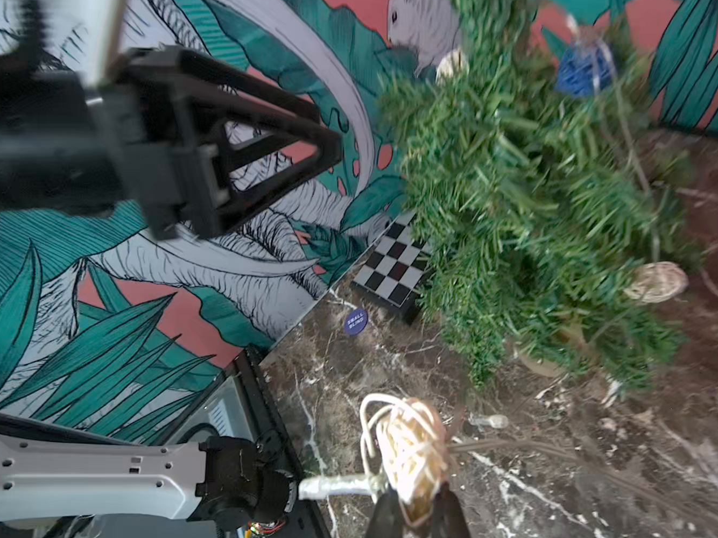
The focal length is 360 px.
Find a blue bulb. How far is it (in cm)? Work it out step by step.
Location: (583, 68)
Edge pixels: (584, 40), (587, 96)
Size in pixels = √((587 − 584)² + (96 − 40)²) = 56 px
True size ≈ 3.2 cm
Depth = focal length × true size ÷ size in pixels = 360 × 3.2 ÷ 56 = 20.6 cm
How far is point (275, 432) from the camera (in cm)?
58.4
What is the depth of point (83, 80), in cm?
16.1
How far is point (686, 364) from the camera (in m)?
0.379
